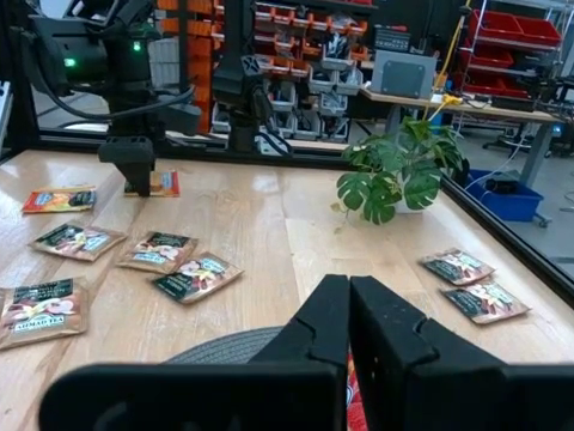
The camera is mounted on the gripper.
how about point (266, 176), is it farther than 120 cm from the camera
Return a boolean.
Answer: false
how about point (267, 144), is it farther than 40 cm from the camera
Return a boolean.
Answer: true
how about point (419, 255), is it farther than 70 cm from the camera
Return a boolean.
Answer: false
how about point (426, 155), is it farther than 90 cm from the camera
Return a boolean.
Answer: false
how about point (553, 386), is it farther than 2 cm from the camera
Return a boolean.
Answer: true
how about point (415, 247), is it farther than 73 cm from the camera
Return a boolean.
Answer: false
